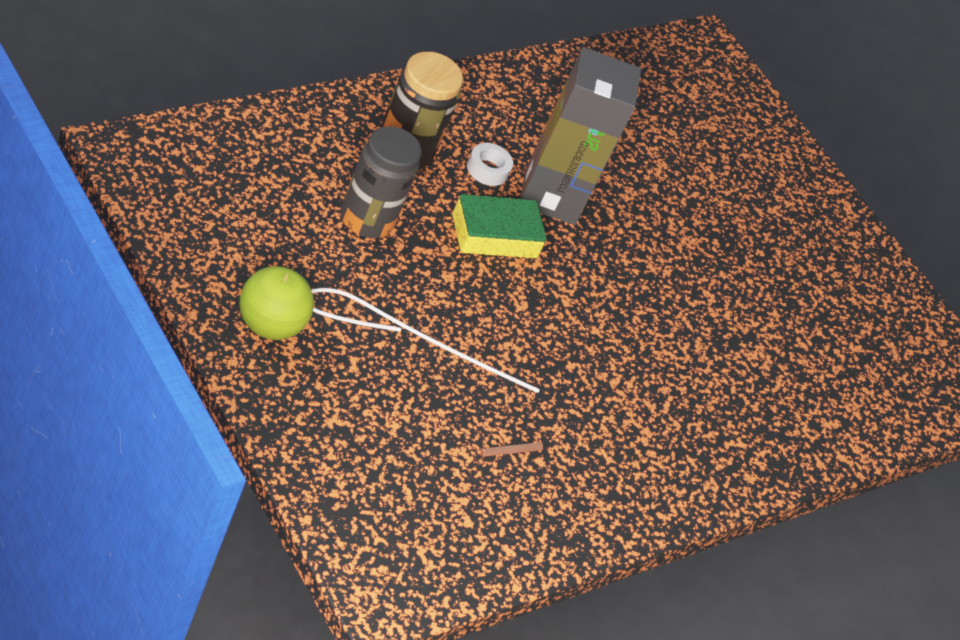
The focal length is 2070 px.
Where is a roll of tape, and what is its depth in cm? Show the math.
Position in the image: (492, 156)
Edge pixels: (471, 155), (508, 173)
Apparent size = √((508 - 471)² + (173 - 155)²) = 41 px
Physical size ≈ 4.8 cm
Depth = focal length · physical size / apparent size = 2070 · 4.8 / 41 = 242.3 cm
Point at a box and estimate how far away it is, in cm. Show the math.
Position in the image: (580, 134)
Edge pixels: (548, 120), (612, 150)
Apparent size = √((612 - 548)² + (150 - 120)²) = 71 px
Physical size ≈ 8.3 cm
Depth = focal length · physical size / apparent size = 2070 · 8.3 / 71 = 242.0 cm
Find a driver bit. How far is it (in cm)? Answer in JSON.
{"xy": [511, 449], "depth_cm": 217.9}
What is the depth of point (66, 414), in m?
1.756
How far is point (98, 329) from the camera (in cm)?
165.8
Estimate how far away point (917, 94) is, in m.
3.891
